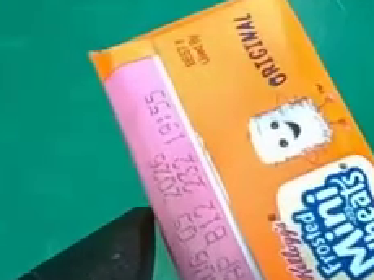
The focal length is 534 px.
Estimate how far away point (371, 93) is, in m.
0.239
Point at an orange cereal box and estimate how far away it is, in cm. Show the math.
Location: (269, 205)
Opposite edges: (163, 235), (370, 148)
Apparent size = √((370 − 163)² + (235 − 148)²) = 225 px
Physical size ≈ 4.0 cm
Distance from the camera = focal length × physical size / apparent size = 534 × 4.0 / 225 = 9.5 cm
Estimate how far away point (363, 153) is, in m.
0.096
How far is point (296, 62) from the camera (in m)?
0.102
